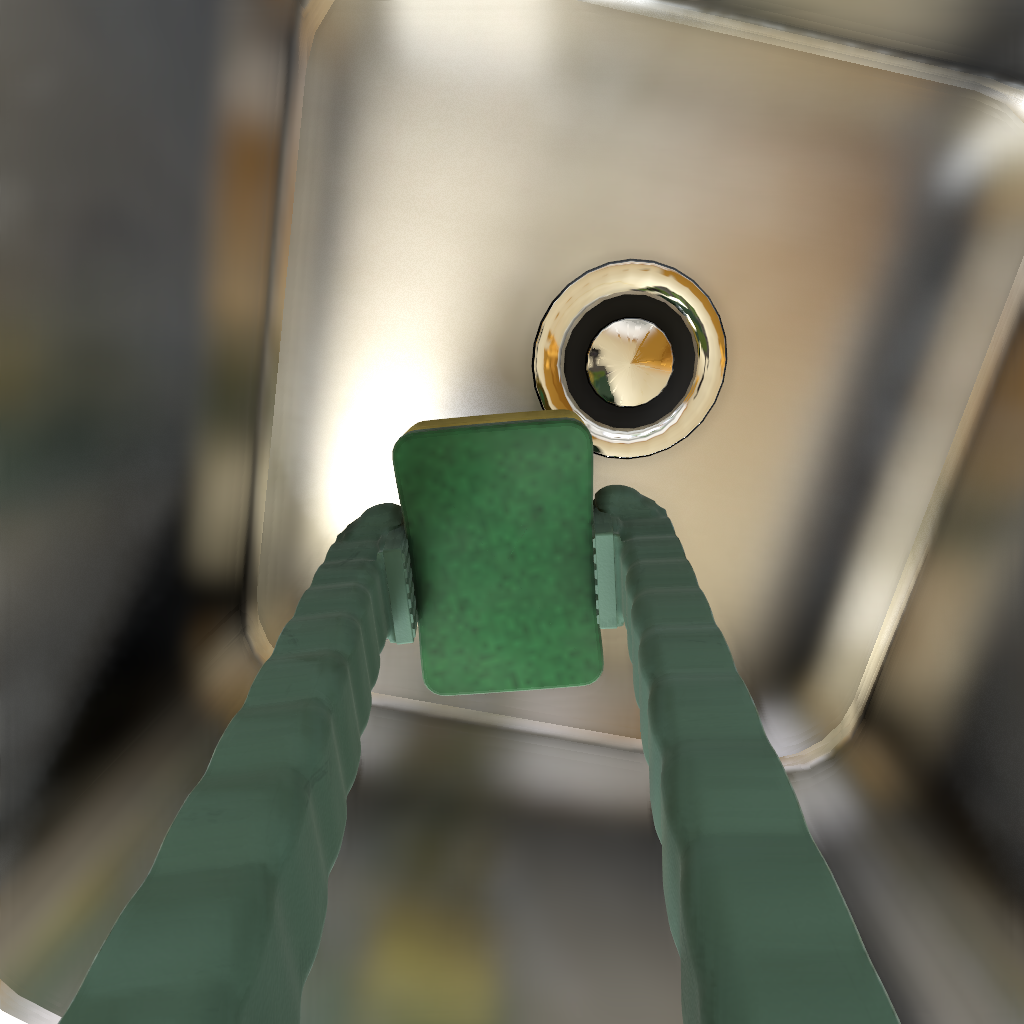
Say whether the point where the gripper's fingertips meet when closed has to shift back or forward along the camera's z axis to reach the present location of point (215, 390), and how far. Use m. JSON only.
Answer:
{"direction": "forward", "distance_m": 0.030}

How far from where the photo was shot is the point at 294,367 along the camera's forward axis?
303 millimetres

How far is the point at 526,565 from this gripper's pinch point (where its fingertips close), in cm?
2.1

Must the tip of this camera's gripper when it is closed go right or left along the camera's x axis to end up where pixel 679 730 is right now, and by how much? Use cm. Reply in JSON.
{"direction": "right", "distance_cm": 3.0}

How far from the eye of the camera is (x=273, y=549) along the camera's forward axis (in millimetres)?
327

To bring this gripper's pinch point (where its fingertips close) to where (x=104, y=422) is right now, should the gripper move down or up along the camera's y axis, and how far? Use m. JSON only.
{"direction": "up", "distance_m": 0.043}

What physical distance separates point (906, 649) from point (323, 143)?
36.7 cm

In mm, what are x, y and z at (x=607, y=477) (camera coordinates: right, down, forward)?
(47, -17, 316)

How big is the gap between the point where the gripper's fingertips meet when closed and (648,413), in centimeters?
11.8

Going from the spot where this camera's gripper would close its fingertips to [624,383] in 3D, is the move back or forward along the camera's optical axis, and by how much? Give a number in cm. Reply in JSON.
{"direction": "forward", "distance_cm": 6.7}

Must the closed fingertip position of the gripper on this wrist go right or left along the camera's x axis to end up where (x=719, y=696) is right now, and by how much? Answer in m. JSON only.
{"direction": "right", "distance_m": 0.039}

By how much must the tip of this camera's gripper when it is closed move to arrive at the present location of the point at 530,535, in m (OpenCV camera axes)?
(0.009, -0.007, -0.023)

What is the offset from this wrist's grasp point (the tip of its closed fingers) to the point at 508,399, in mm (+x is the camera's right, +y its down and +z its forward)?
(1, -69, 73)

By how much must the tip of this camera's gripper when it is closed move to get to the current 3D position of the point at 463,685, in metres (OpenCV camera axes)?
(-0.014, 0.047, -0.007)

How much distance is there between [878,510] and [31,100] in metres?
0.355

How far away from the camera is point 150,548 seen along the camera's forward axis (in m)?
0.240

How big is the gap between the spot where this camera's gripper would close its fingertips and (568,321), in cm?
12.3

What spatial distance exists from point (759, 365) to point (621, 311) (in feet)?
0.231

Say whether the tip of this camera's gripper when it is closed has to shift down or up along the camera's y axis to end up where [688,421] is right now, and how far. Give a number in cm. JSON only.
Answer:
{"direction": "up", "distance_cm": 5.8}

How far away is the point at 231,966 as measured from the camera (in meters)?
0.071
